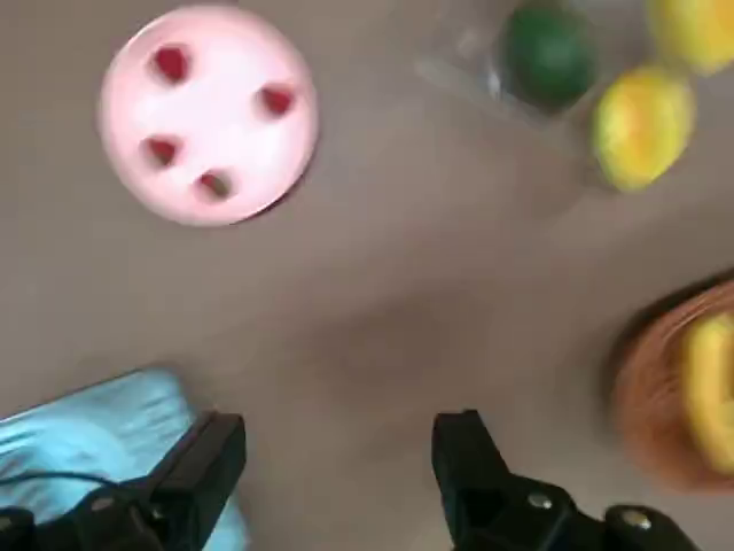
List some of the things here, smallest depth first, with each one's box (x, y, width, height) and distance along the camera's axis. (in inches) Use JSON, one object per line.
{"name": "blue cloth", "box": [0, 368, 248, 183], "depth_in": 13.2}
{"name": "green avocado", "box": [502, 5, 93, 105], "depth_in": 15.1}
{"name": "yellow fruit", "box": [593, 65, 102, 126], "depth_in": 15.5}
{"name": "red strawberry", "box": [153, 45, 36, 39], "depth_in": 16.8}
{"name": "red strawberry", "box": [258, 84, 37, 33], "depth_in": 17.2}
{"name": "pink plate", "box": [100, 6, 218, 220], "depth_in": 17.5}
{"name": "red strawberry", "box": [143, 137, 35, 31], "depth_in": 17.5}
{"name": "clear plastic container", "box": [419, 0, 232, 158], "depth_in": 17.8}
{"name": "red strawberry", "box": [196, 171, 35, 29], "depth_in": 18.0}
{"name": "yellow fruit", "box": [682, 313, 52, 161], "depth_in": 19.2}
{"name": "brown woven basket", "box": [612, 281, 122, 210], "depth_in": 20.6}

